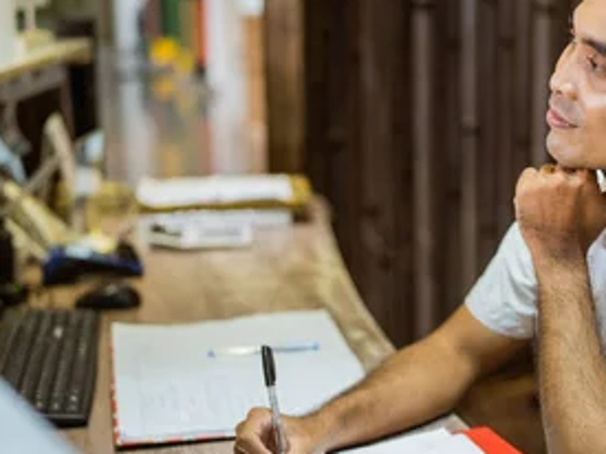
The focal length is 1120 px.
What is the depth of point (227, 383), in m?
1.668
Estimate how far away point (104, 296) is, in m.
2.043
